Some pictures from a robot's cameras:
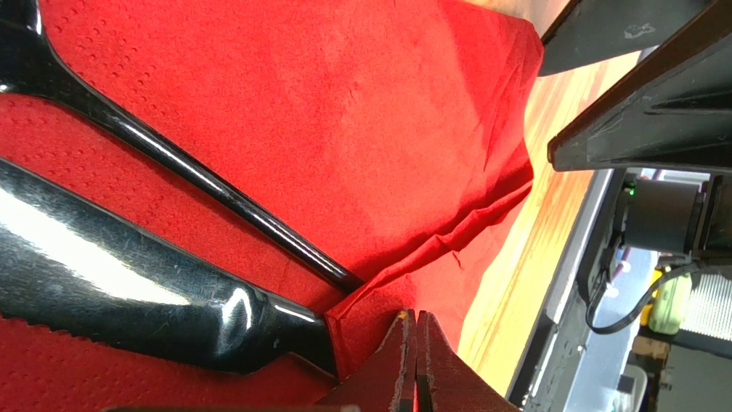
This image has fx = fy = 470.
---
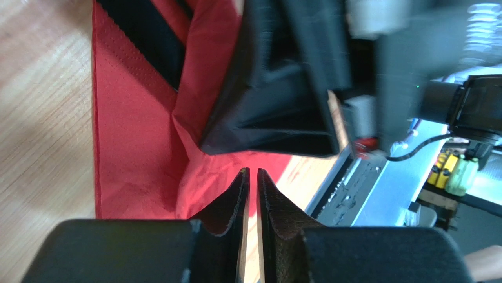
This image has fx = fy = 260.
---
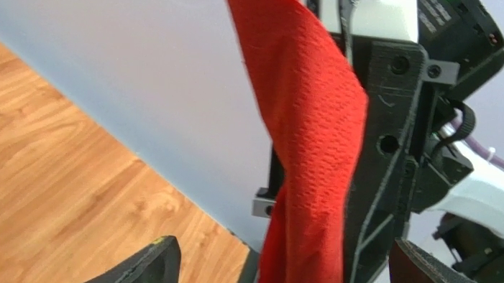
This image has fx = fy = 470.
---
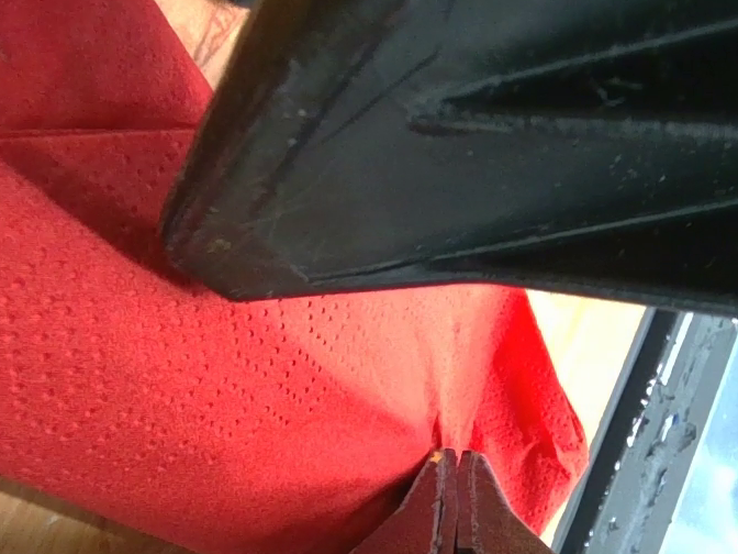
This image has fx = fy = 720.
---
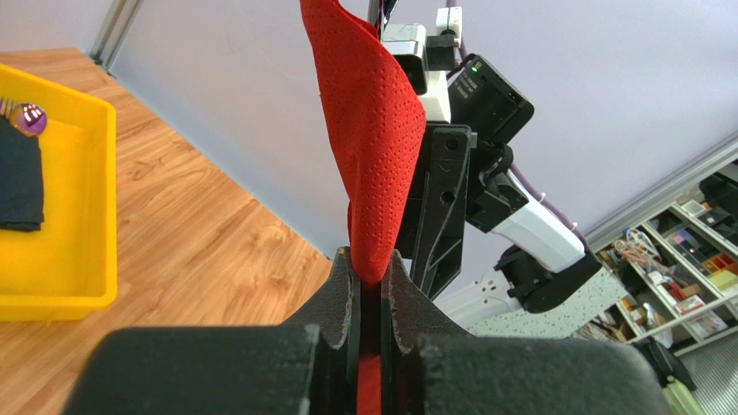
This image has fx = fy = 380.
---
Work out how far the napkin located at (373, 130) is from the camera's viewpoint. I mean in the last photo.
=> 10.8 centimetres.
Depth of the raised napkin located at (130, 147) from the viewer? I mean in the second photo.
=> It's about 13.0 centimetres away.
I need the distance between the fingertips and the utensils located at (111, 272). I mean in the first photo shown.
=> About 9.0 centimetres from the utensils located at (111, 272).
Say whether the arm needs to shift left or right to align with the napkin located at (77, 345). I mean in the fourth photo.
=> Left, judging by the image.
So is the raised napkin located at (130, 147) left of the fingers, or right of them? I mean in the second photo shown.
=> Easy: left.
